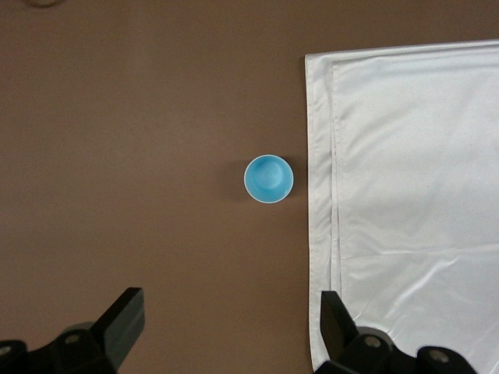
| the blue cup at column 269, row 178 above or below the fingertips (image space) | Above |
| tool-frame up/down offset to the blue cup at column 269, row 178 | 0.05 meters up |
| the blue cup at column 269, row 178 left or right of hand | Right |
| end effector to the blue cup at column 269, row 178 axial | 0.38 meters |
